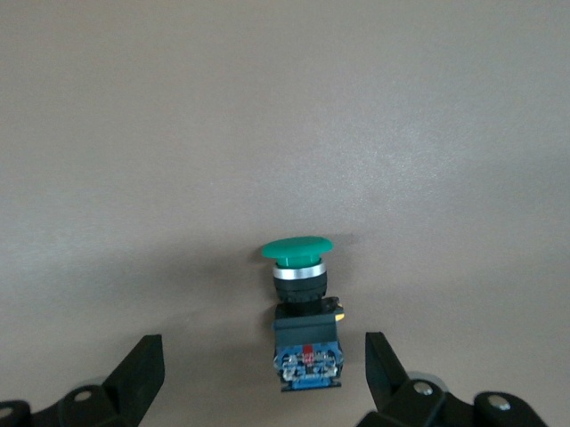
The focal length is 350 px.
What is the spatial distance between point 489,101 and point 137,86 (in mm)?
210

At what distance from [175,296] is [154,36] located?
0.517 feet

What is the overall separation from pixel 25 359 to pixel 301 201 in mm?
193

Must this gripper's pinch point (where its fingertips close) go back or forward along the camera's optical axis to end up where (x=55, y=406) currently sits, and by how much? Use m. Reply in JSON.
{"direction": "back", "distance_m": 0.062}

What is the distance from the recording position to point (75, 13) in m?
0.207

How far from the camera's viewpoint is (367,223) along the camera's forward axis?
0.204m

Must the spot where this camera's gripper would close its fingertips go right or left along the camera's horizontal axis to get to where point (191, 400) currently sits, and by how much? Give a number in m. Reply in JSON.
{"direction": "left", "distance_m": 0.047}

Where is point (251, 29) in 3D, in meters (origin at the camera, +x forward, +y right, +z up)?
(0.205, -0.021, 0.111)

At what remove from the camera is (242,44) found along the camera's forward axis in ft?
0.672

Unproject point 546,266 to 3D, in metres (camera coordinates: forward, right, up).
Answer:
(0.201, 0.153, -0.030)

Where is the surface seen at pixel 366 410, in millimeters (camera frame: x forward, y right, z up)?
(204, 47, -117)

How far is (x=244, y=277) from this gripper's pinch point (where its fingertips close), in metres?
0.049

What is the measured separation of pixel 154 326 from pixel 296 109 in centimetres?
15.5

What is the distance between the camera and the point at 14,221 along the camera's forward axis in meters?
0.208

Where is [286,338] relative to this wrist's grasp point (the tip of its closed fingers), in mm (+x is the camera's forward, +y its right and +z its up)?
(16, 10, -5)

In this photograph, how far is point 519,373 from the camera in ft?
0.662

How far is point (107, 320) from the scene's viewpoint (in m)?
0.207

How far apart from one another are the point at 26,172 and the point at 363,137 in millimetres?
205

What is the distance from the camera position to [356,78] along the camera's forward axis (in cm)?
20.3

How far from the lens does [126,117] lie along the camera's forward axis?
0.677 ft

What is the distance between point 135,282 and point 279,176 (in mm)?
107

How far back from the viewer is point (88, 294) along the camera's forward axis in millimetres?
207
